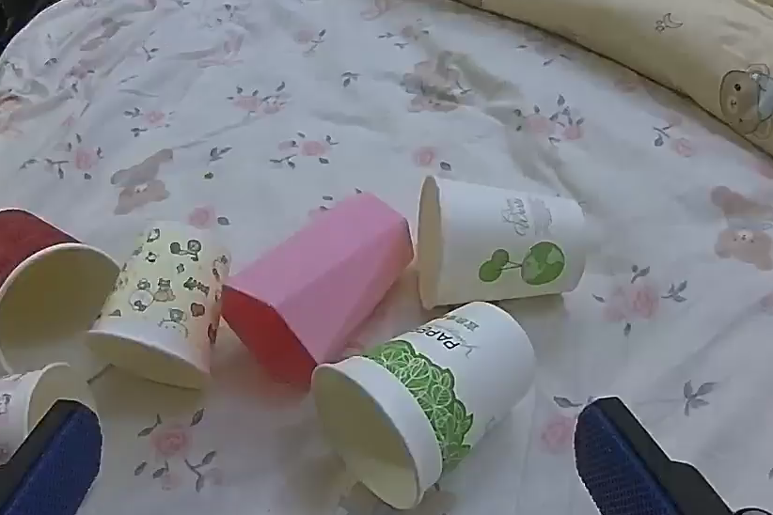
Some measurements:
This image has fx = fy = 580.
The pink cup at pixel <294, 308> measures 5.7 centimeters across.
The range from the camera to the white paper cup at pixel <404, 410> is 20.7 centimeters.
